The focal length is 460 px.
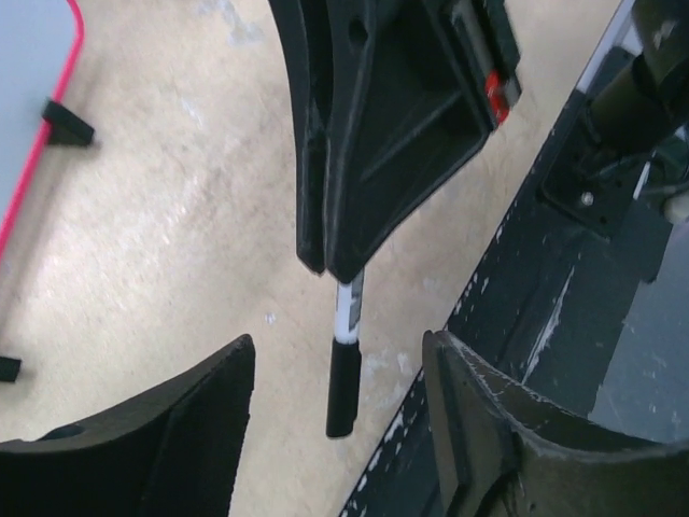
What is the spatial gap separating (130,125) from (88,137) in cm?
2.9

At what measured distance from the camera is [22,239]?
0.286m

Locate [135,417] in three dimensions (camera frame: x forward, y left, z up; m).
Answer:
(0.082, 0.036, -0.028)

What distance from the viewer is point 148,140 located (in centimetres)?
32.1

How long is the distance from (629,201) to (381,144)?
0.292 meters

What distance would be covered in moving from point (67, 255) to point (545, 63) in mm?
410

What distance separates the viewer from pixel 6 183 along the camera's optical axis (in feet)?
0.871

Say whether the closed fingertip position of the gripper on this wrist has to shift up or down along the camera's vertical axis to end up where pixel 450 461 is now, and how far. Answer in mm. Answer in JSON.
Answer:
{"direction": "down", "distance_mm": 28}

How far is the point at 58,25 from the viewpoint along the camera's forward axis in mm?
299

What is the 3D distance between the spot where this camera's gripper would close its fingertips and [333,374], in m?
0.042

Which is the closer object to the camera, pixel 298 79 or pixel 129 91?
pixel 298 79

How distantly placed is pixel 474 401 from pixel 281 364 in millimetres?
200

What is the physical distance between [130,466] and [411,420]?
23.6 centimetres

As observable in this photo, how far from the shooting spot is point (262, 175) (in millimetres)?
326

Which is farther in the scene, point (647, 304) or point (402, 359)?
point (647, 304)

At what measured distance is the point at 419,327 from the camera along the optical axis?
30.4 cm

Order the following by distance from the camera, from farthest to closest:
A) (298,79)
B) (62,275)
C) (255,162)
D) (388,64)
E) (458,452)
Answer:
(255,162) → (62,275) → (298,79) → (388,64) → (458,452)

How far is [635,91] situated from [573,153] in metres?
0.061

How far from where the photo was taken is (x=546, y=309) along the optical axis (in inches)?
12.48

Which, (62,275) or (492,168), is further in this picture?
(492,168)

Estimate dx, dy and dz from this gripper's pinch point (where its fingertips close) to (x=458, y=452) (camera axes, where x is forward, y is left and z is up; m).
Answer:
(-0.036, -0.027, -0.022)

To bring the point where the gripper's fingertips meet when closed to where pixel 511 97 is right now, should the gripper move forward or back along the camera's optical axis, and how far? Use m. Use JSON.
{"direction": "forward", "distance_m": 0.023}

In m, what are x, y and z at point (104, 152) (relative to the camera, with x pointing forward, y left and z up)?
(0.313, 0.157, 0.070)

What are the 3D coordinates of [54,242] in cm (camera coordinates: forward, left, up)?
(28.8, 17.5, 0.9)

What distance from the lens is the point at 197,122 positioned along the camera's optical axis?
332mm

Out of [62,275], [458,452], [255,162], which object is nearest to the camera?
[458,452]

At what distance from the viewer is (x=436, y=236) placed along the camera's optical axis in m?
0.330
